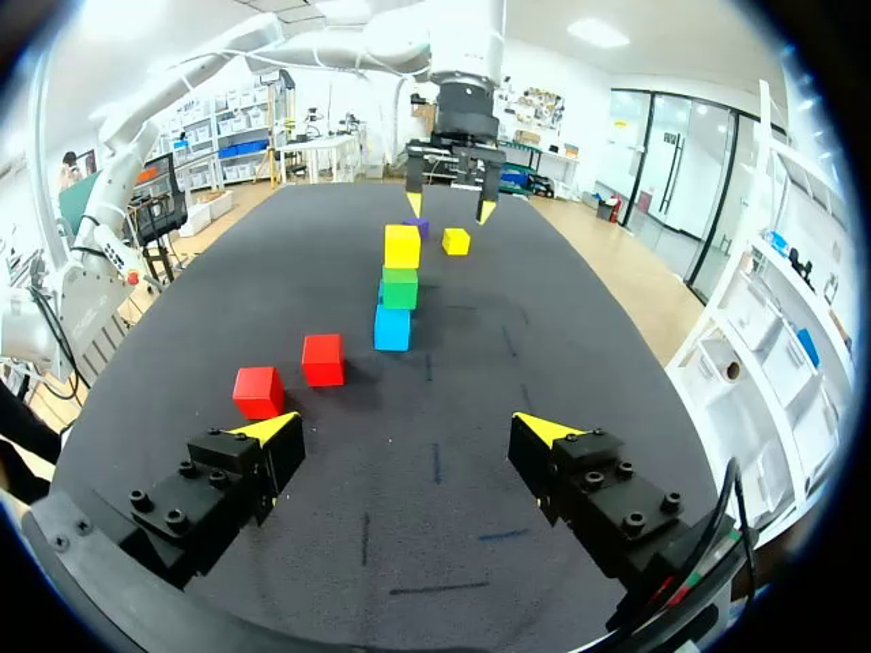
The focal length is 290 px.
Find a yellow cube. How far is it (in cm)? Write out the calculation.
Location: (400, 237)
Edge pixels: (385, 246), (419, 246)
Apparent size = 419 - 385 = 34 px
True size ~ 2.9 cm
Depth = focal length * true size / apparent size = 290 * 2.9 / 34 = 24.7 cm
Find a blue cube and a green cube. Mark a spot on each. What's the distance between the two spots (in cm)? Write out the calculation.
Blue cube: pixel (391, 320), depth ~ 24.7 cm
Green cube: pixel (400, 282), depth ~ 24.1 cm
Offset across the image ~ 3.3 cm
Depth offset = 24.7 - 24.1 = 0.6 cm
Distance = sqrt(offset across the image**2 + depth offset**2) = sqrt(3.3**2 + 0.6**2) = 3.4 cm
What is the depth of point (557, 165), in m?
3.778
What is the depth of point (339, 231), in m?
0.451
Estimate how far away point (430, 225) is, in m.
0.495
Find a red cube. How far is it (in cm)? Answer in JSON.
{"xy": [321, 350], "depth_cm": 21.4}
